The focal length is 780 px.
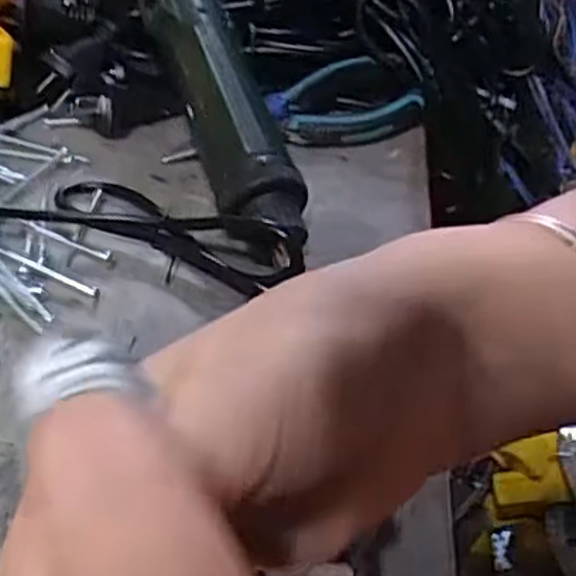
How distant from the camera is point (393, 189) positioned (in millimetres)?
433

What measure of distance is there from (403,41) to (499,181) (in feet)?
0.400

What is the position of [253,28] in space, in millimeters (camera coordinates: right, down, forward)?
(-21, -161, 484)

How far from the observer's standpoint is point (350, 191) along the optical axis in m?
0.427

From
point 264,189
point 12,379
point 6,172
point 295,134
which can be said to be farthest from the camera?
point 295,134

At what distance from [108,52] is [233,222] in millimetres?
173

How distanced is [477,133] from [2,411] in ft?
1.153

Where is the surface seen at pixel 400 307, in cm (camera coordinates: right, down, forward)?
(2.4, 0.4, 17.3)

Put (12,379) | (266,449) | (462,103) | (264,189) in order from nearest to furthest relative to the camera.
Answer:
(266,449) < (12,379) < (264,189) < (462,103)

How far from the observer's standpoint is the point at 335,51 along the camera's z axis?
1.656 ft

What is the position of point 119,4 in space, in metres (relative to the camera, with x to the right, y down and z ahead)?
(-0.104, -0.176, 0.478)

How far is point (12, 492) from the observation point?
26.1 centimetres

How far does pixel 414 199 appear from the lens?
43.5cm

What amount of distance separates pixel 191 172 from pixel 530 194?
25.9 centimetres

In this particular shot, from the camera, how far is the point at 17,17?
448 mm

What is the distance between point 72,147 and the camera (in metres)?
0.434

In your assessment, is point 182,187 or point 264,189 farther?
point 182,187

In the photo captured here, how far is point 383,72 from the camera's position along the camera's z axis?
48.6cm

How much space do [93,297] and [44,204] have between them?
0.258 feet

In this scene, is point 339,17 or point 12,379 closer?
point 12,379

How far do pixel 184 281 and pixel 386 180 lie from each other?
14.4cm

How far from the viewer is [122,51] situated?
1.472 ft
